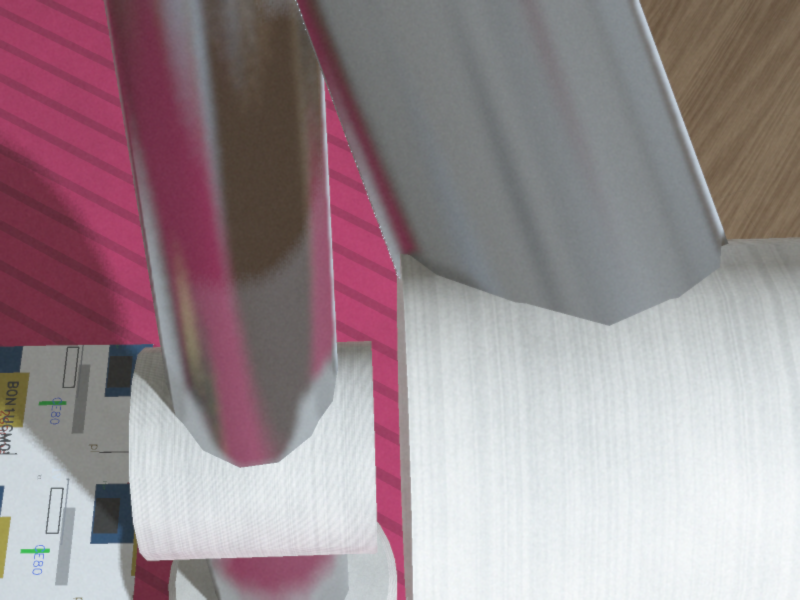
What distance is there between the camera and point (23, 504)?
2.589ft

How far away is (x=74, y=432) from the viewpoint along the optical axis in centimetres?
81.2

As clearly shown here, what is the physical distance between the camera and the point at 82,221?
889 mm

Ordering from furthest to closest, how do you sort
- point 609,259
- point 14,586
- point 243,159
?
point 14,586 > point 243,159 > point 609,259

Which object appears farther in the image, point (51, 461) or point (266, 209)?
point (51, 461)

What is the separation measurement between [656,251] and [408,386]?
0.179ft

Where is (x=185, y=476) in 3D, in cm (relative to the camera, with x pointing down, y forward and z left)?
(6.8, 56.2, 8.3)

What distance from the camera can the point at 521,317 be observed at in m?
0.274

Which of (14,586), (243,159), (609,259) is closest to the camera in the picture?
(609,259)

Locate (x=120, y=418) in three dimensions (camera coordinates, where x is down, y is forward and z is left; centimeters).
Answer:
(6.7, 81.7, 15.7)

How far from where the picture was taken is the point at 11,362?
0.836 meters

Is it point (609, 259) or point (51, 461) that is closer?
point (609, 259)

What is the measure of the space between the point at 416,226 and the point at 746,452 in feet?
0.250

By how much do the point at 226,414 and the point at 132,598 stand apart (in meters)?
0.257

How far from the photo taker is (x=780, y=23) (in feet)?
7.303

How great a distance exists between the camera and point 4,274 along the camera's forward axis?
86.8 cm

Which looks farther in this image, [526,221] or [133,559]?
[133,559]

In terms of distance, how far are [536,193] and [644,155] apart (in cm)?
2.4

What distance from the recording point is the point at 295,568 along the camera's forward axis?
636mm

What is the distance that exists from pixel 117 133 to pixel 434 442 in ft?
2.294

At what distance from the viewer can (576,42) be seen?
27.6 cm

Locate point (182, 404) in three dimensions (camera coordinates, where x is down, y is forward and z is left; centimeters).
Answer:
(4.0, 55.5, 8.3)

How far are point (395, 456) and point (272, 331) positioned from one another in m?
0.302
